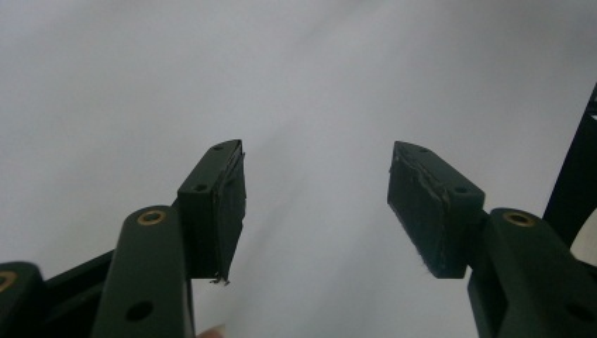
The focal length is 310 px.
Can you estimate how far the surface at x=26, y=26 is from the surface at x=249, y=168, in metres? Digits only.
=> 0.153
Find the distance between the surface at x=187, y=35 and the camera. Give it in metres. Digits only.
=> 0.196
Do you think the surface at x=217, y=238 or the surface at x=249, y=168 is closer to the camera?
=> surface at x=217, y=238
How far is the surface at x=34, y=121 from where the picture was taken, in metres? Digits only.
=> 0.159
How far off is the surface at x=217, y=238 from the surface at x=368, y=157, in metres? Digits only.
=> 0.133
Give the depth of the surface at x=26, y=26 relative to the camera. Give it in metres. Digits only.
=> 0.176
